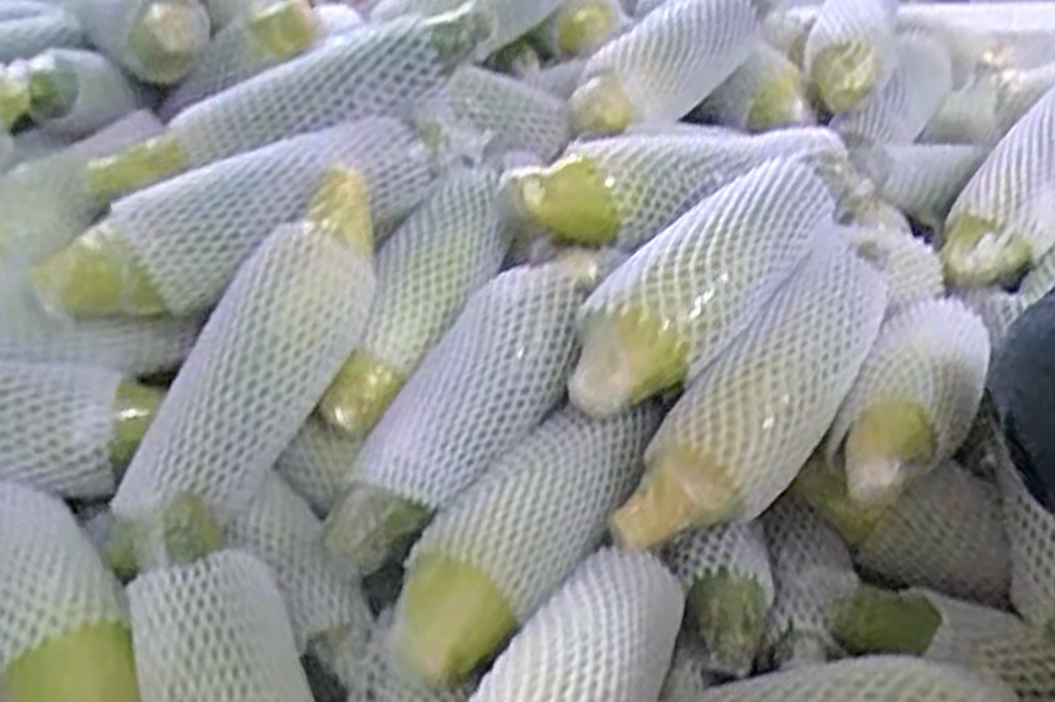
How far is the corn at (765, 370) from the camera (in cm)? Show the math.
Edges: (878, 269), (624, 548)
Real size: about 21.0 cm
Size in the image = sqrt((878 - 624)^2 + (548 - 269)^2) = 377 px
Focal length: about 1020 px
Distance = focal length * real size / size in the image = 1020 * 21.0 / 377 = 56.8 cm
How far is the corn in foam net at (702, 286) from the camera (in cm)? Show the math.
Edges: (811, 164), (572, 404)
Real size: about 19.4 cm
Size in the image = sqrt((811 - 572)^2 + (404 - 164)^2) = 339 px
Distance = focal length * real size / size in the image = 1020 * 19.4 / 339 = 58.4 cm
